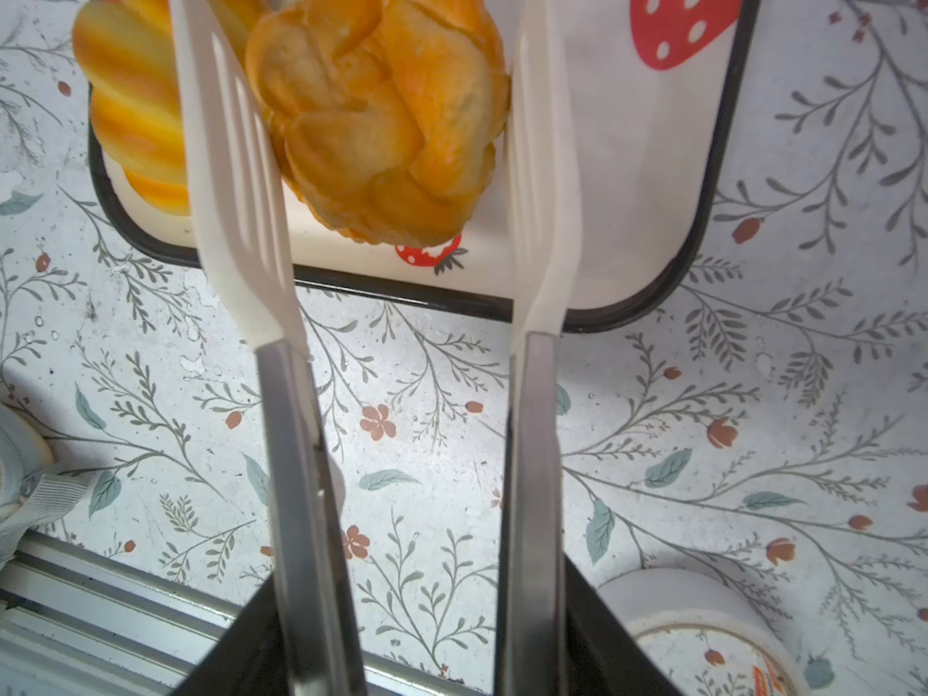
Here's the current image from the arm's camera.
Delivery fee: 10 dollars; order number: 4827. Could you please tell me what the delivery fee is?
The delivery fee is 10 dollars.
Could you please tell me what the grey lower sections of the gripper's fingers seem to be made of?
They seem to be made of metal.
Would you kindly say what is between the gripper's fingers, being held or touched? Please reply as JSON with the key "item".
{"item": "bread bun"}
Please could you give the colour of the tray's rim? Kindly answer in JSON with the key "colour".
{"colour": "black"}
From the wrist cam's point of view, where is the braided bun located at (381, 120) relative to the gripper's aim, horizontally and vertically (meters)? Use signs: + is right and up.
(-0.010, +0.089)
